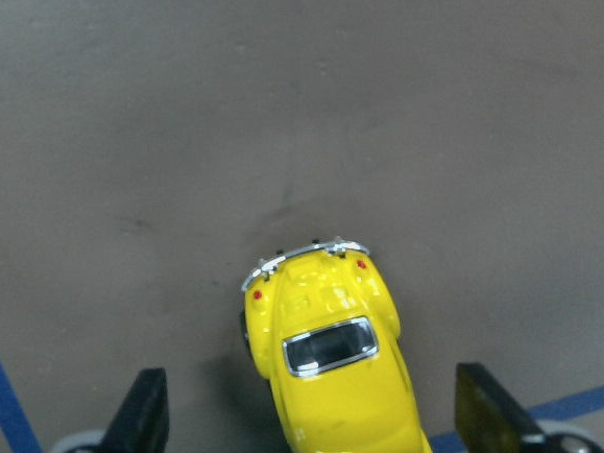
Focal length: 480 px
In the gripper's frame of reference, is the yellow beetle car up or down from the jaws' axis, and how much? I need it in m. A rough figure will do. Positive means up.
0.03

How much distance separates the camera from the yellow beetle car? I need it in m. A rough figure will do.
0.14

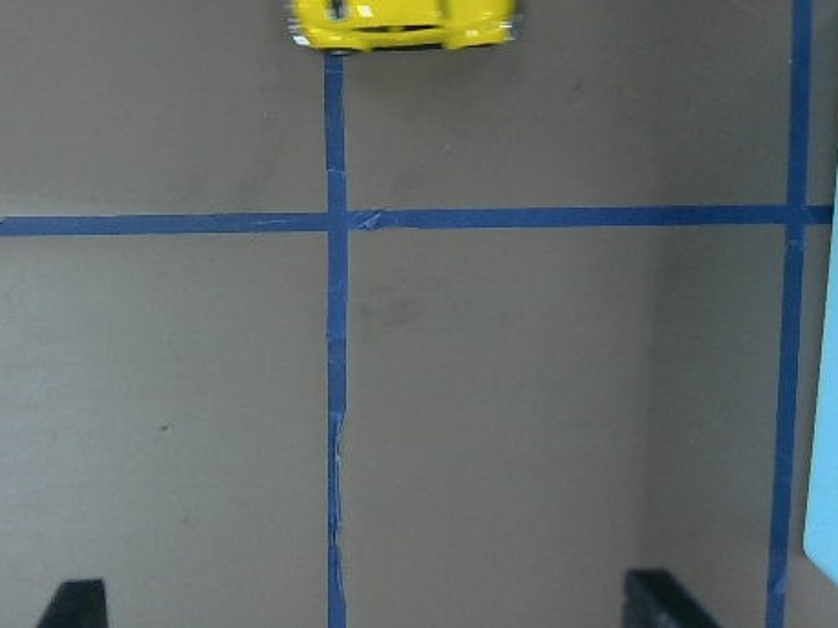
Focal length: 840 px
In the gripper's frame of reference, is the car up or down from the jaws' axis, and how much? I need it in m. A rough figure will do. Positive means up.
0.17

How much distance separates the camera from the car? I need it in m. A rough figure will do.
0.40

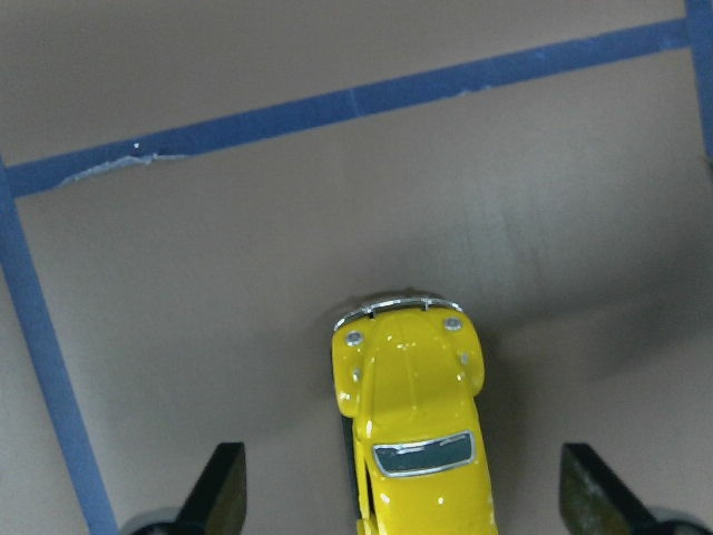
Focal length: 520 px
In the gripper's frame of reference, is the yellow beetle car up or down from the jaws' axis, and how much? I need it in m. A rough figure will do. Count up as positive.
0.03

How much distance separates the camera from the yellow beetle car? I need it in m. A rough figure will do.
0.15

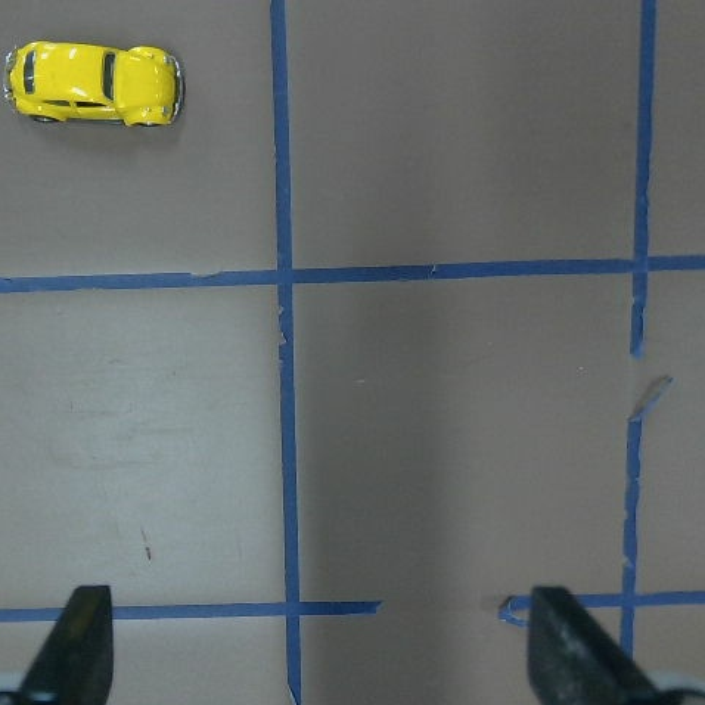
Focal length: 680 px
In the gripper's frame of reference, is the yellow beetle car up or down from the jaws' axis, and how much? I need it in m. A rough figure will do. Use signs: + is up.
0.20

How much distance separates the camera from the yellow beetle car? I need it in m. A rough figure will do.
0.43

